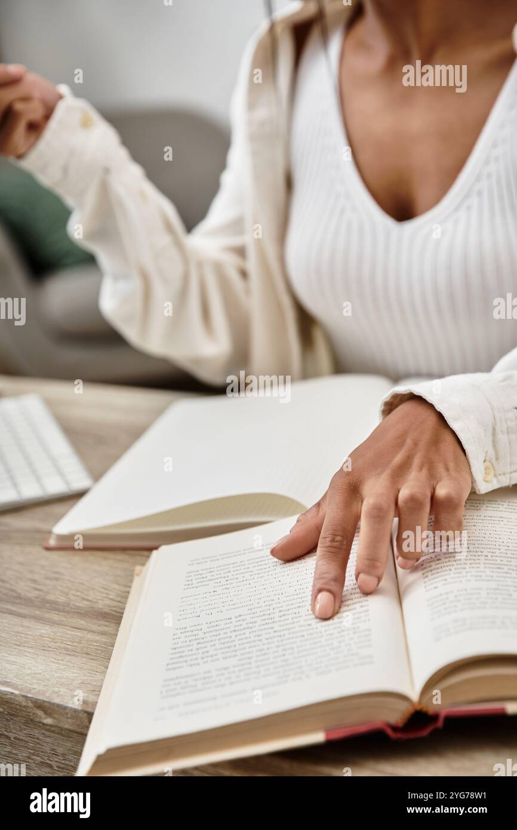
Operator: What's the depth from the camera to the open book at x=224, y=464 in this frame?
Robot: The open book at x=224, y=464 has a depth from the camera of 76.2 cm.
